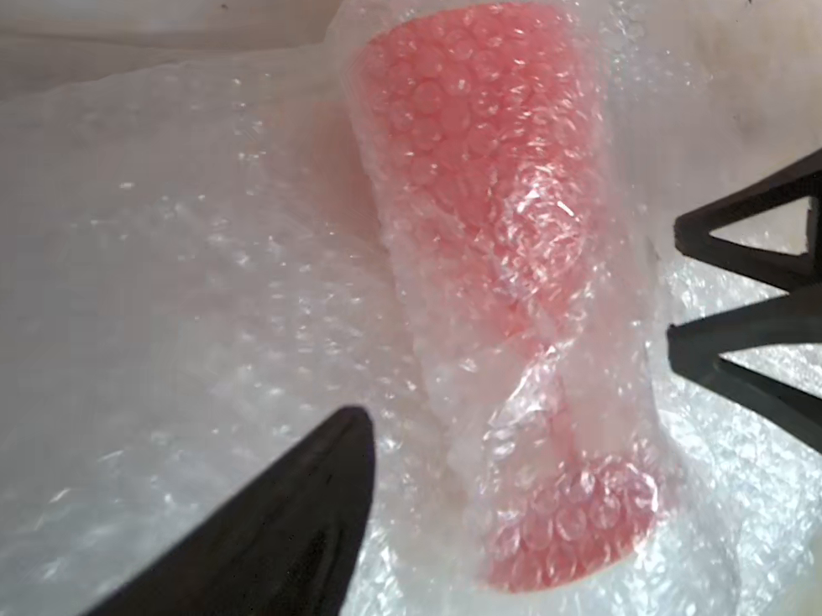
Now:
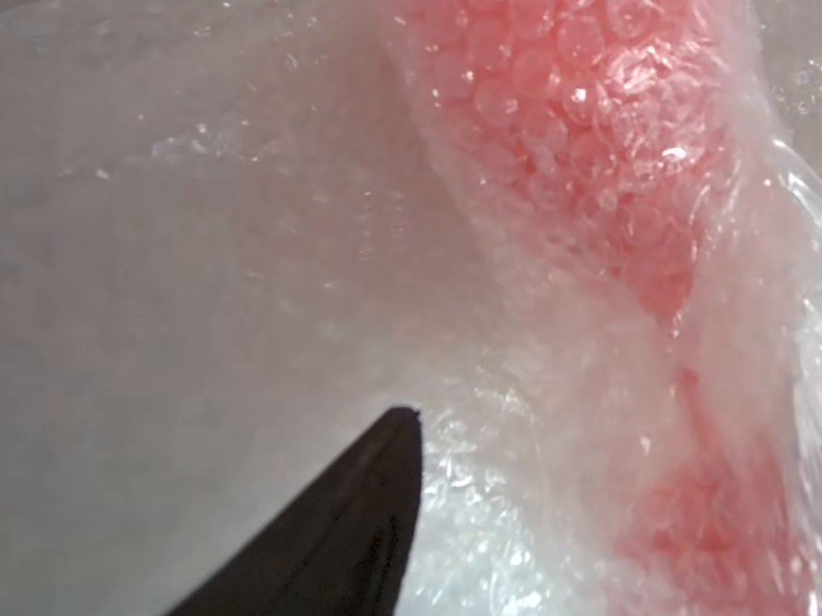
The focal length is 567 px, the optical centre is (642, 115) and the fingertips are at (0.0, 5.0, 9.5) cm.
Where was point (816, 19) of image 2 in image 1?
[636, 155]
